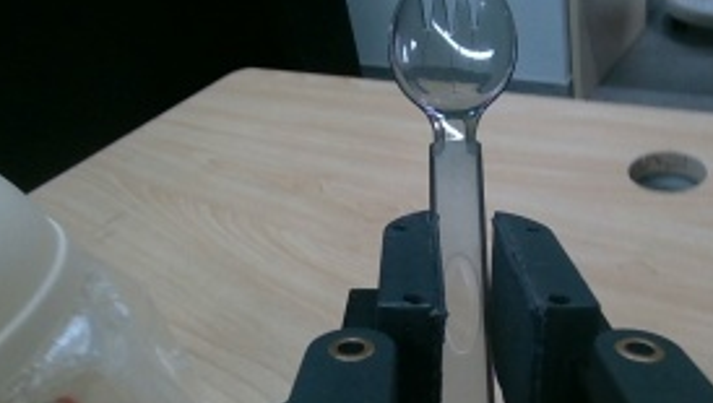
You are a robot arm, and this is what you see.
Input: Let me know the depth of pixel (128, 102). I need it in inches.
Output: Roughly 55.9 in from the viewpoint.
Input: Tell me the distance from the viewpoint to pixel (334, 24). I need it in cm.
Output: 169.5 cm or so.
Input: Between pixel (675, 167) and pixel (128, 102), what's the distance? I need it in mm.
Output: My estimate is 1315 mm.
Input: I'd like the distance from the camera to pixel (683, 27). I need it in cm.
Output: Depth: 184.0 cm.
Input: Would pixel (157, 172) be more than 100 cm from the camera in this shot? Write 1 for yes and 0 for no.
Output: 0
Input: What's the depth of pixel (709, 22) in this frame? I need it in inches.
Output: Looks like 65.8 in.
